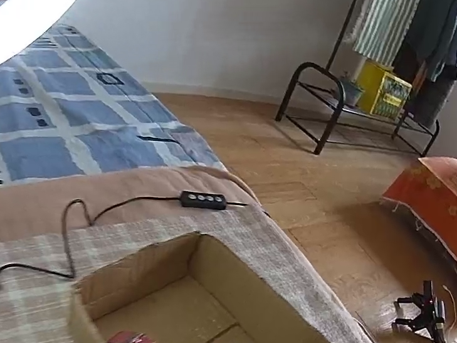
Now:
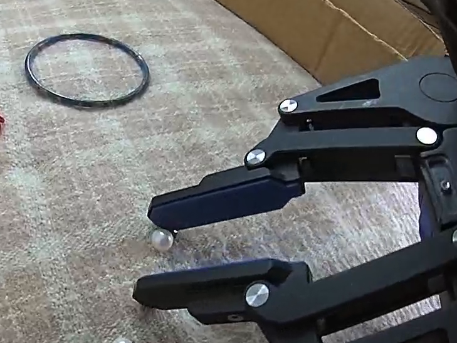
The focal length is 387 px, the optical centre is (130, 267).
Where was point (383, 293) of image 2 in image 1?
moved
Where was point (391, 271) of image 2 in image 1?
moved
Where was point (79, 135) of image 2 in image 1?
out of view
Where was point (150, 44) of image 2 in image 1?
out of view
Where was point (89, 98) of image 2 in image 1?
out of view
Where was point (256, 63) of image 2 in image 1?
out of view
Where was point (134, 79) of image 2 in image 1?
out of view
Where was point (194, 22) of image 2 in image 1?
out of view
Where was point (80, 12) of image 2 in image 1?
out of view
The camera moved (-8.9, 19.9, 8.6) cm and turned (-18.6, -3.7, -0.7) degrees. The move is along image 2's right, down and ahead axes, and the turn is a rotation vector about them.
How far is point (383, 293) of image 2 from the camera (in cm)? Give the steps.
Match in image 1: it moved, so can't triangulate
Depth by eye ≈ 8.2 cm
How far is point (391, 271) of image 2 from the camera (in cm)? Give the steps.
Match in image 1: it moved, so can't triangulate
Depth by eye ≈ 8.1 cm
